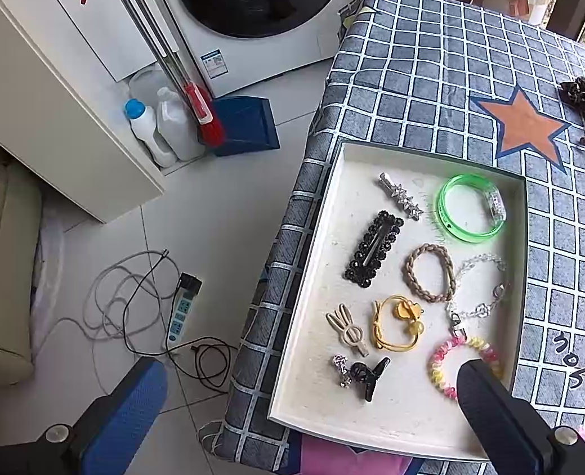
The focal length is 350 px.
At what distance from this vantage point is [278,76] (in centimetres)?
125.4

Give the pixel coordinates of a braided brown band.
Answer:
(430, 271)

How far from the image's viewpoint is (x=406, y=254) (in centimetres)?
33.7

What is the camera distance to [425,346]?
30.0 centimetres

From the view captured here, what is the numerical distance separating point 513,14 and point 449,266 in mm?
725

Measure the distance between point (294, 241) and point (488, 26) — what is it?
0.526m

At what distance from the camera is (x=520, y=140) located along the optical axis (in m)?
0.369

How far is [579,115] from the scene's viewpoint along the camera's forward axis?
1.215ft

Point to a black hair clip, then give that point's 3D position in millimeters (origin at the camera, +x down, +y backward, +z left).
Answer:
(374, 244), at (7, -342, -82)

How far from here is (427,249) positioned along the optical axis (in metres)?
0.334

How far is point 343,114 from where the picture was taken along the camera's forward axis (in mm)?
411

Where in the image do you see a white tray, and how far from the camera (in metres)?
(334, 236), 0.361 metres

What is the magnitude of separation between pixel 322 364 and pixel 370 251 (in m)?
0.121

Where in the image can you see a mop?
[160, 45]

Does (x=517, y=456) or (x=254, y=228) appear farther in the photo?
(x=254, y=228)

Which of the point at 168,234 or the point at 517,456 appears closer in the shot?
the point at 517,456

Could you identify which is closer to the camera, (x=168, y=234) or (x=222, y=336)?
(x=222, y=336)

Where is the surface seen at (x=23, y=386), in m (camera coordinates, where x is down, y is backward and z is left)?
(0.530, -0.922, 1.024)

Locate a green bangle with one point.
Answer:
(472, 208)

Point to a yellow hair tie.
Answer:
(397,323)

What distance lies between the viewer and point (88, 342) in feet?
3.187

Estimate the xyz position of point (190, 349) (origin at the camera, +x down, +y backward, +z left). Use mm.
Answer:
(308, -908, 290)

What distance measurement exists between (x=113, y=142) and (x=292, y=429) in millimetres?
870
